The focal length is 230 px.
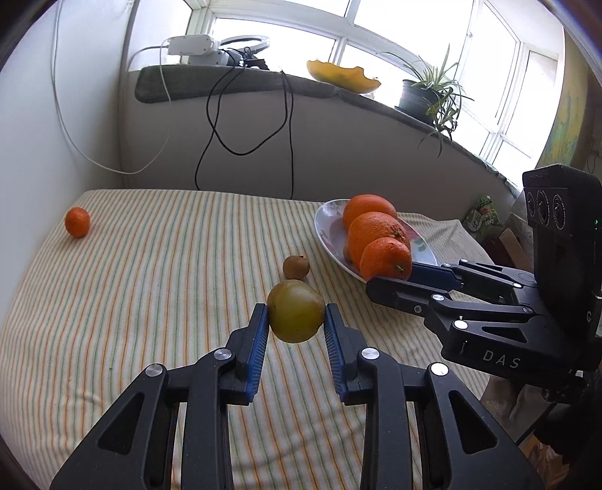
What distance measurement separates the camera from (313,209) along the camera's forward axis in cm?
35.0

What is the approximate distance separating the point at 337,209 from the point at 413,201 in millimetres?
475

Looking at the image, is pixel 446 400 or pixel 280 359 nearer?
pixel 446 400

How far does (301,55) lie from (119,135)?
0.993 meters

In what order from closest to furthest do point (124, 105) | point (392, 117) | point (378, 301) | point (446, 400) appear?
point (446, 400), point (378, 301), point (124, 105), point (392, 117)

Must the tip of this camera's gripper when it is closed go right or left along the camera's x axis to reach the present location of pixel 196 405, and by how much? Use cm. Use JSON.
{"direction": "left", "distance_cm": 2.9}

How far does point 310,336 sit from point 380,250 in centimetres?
7.2

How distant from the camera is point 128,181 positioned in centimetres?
42.3

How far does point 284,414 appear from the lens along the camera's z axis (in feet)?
0.442

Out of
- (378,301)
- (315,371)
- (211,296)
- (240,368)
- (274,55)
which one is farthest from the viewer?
(274,55)

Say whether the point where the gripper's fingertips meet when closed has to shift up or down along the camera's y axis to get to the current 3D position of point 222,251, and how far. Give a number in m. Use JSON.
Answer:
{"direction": "up", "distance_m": 0.034}

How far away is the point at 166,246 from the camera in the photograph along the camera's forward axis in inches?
8.89

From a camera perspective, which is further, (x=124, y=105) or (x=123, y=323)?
(x=124, y=105)

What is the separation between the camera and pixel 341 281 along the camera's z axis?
0.828 ft

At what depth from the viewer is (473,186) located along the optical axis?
25.94 inches

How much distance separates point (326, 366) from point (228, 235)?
0.177 m

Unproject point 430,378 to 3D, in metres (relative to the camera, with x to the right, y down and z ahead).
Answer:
(0.046, 0.043, 0.061)

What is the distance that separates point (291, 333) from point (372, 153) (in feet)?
1.774

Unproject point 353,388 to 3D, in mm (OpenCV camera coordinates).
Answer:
(19, 46, 66)

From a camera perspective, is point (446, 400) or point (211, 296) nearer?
point (446, 400)

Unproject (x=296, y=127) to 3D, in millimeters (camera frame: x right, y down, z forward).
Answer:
(-1, -265, 449)

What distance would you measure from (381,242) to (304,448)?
15.4cm

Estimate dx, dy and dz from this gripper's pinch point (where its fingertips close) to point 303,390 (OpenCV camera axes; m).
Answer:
(0.005, 0.071, 0.022)

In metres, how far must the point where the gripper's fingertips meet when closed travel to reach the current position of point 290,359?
0.066

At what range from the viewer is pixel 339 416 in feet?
0.460

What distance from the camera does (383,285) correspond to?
13.4cm

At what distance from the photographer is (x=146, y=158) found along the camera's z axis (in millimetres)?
402
